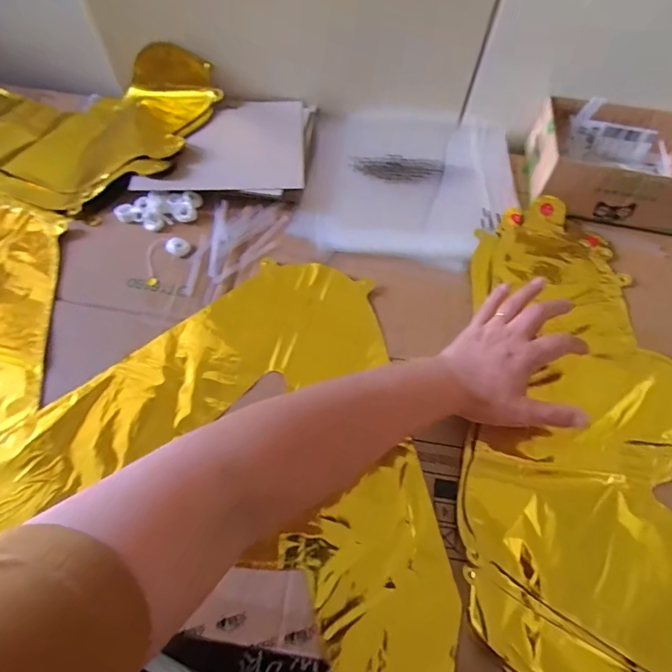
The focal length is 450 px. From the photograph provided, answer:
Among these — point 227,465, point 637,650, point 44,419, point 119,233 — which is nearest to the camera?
point 227,465

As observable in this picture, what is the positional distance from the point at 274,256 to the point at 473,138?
12.32 inches

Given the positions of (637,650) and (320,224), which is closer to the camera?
(637,650)

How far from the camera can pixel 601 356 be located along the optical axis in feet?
1.487

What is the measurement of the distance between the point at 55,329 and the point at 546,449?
0.473m

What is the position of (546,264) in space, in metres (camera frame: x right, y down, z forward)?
(0.230, -0.079, 0.499)

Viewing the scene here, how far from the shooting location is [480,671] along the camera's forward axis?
1.070 feet

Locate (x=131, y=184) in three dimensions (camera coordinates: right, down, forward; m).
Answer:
(-0.234, -0.173, 0.512)

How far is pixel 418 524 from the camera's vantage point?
1.202ft

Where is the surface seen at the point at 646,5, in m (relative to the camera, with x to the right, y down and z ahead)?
(0.375, -0.400, 0.555)

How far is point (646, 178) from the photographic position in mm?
483

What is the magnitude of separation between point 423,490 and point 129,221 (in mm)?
426

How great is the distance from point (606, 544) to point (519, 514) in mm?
69

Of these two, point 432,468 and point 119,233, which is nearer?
point 432,468

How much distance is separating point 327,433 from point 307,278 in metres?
0.239

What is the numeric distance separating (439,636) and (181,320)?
0.350 meters

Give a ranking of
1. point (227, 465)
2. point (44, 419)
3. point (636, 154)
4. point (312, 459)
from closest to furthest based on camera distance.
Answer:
point (227, 465) < point (312, 459) < point (44, 419) < point (636, 154)

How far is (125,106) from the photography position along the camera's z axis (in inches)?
23.82

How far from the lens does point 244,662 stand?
547mm

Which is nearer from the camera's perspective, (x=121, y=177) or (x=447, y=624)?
(x=447, y=624)

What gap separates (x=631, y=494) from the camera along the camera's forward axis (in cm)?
38.6

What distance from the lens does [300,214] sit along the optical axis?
1.717 feet

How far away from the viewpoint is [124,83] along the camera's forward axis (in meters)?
0.611
